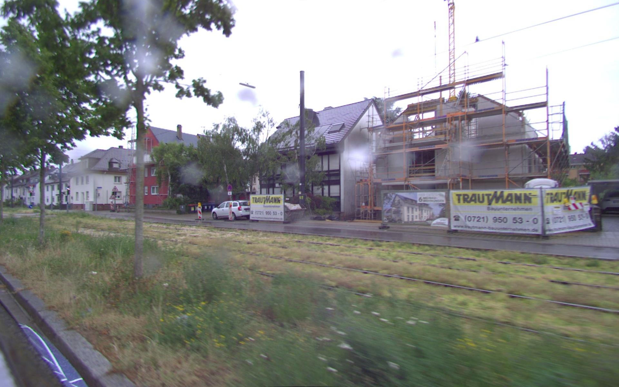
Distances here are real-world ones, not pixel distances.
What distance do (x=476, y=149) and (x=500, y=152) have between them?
141cm

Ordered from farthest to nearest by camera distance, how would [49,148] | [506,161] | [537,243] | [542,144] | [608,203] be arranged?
[608,203] > [506,161] > [542,144] > [537,243] > [49,148]

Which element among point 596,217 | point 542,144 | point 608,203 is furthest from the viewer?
point 608,203

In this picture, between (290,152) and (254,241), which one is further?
(290,152)

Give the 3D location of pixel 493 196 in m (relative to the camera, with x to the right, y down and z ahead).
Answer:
(7.98, 0.16, 13.59)

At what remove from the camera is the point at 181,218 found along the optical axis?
3219 centimetres

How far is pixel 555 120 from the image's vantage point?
18.7m

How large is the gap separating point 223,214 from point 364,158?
12323 mm

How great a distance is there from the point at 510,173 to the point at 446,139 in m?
4.33

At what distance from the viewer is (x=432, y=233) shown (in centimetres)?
1463

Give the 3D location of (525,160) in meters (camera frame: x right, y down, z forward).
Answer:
(13.78, -1.91, 20.07)

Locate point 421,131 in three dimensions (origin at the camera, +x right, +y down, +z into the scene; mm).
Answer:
(8295, -4217, 22805)

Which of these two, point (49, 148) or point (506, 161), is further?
point (506, 161)

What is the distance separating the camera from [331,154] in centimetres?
2956

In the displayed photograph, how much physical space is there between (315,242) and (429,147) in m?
13.2

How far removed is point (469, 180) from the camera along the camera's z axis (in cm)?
2224

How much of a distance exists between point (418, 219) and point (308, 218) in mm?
10394

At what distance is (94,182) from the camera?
5574cm

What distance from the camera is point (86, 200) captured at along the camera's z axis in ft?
189

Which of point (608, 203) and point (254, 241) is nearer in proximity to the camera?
point (254, 241)

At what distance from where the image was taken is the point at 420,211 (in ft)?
51.1

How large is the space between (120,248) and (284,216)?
1306 centimetres

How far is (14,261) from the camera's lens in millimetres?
6690
